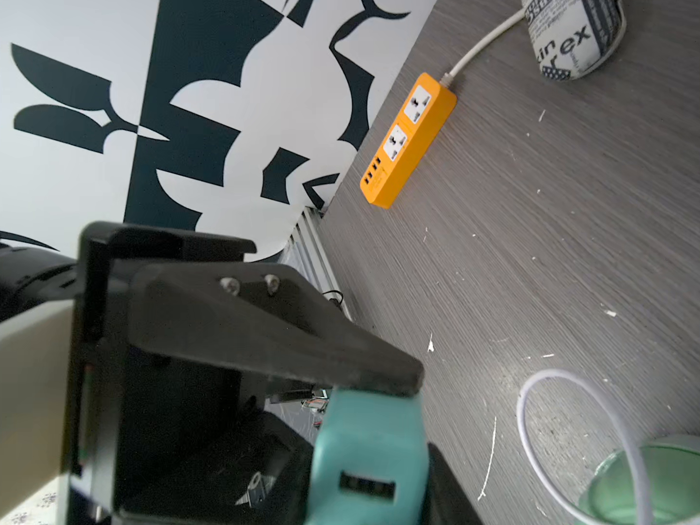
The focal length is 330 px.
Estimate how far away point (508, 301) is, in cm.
31.6
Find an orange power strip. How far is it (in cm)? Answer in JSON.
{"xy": [426, 111], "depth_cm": 38.3}
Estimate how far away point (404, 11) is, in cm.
47.3
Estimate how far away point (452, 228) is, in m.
0.377
